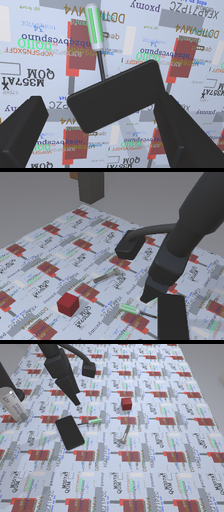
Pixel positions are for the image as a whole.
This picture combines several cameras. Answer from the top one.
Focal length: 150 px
Could you tell me how far apart the phone near (116,96) and the screwdriver near (95,33) really are?
A: 185 millimeters
B: 24 millimeters
C: 48 millimeters
D: 94 millimeters
Answer:
D
Could you tell me how far apart the surface at (208,28) and the surface at (171,66) really are?
A: 18 millimeters
B: 77 millimeters
C: 37 millimeters
Answer:
B
Could you tell me how far apart the surface at (49,145) and the surface at (65,15) really are?
A: 192 millimeters
B: 99 millimeters
Answer:
A
Could you tell me how far apart the surface at (161,73) and the surface at (106,59) really are?
A: 51 millimeters
B: 16 millimeters
C: 91 millimeters
D: 29 millimeters
Answer:
C
What is the depth value of the screwdriver near (95,33)?
A: 808 millimeters
B: 382 millimeters
C: 181 millimeters
D: 86 millimeters
Answer:
C
At what distance from the camera does the phone near (116,96) appear?
A: 223 millimeters
B: 756 millimeters
C: 1393 millimeters
D: 410 millimeters
Answer:
A
Tell me which of the surface at (49,145) and the surface at (65,15) sits nearer to the lens.
A: the surface at (65,15)
B: the surface at (49,145)
Answer:
A
